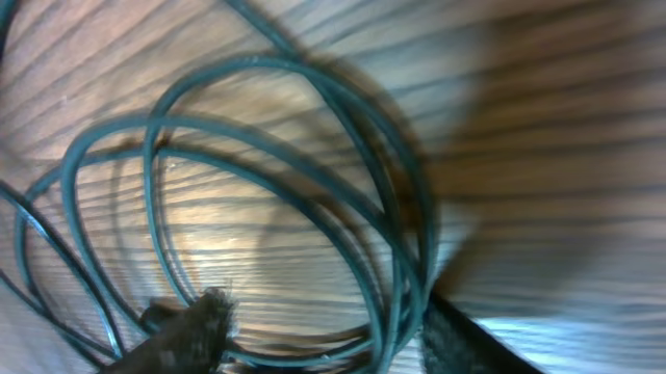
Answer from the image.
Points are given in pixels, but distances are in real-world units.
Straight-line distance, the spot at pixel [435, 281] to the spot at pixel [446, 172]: three centimetres.
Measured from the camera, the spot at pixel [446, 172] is eight centimetres away.
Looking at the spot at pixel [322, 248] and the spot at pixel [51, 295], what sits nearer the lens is the spot at pixel [322, 248].
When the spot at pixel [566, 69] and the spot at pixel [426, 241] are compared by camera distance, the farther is the spot at pixel [426, 241].
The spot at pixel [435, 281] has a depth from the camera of nine centimetres.
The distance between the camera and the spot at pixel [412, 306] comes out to ten centimetres.
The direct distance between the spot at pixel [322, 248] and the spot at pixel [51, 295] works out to eighteen centimetres.
